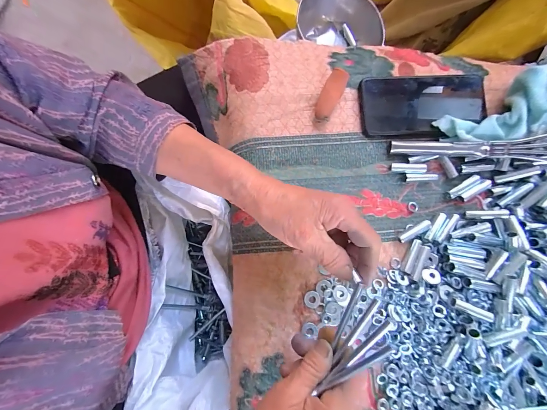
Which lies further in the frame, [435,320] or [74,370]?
[435,320]

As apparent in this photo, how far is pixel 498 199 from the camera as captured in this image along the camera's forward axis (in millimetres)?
326

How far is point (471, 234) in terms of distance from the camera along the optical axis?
30.5cm

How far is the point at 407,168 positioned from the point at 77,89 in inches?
14.03

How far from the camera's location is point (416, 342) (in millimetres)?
288

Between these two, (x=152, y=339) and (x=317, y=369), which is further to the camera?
(x=152, y=339)

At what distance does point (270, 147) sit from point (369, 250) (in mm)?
170

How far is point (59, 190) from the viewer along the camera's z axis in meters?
0.205

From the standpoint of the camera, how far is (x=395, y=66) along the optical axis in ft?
1.167

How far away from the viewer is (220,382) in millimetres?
375

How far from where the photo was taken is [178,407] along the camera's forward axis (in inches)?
13.06

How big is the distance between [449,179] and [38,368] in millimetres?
445

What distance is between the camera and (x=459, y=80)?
0.329 metres

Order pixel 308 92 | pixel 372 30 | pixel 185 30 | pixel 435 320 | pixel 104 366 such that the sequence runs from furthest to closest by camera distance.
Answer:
1. pixel 185 30
2. pixel 372 30
3. pixel 308 92
4. pixel 435 320
5. pixel 104 366

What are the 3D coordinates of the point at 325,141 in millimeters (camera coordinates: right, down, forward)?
(66, -79, 326)

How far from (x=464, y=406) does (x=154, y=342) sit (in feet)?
1.237

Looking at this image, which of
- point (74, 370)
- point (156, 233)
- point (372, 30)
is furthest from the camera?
point (372, 30)

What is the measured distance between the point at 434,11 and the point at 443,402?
79.9 centimetres

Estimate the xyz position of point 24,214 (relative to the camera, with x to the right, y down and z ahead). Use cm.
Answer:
(-17.6, 0.7, 18.3)

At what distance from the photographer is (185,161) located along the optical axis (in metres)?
0.249

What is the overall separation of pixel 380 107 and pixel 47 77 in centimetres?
33.9

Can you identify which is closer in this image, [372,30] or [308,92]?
[308,92]

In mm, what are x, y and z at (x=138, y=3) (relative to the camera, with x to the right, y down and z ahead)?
(-295, -440, 565)
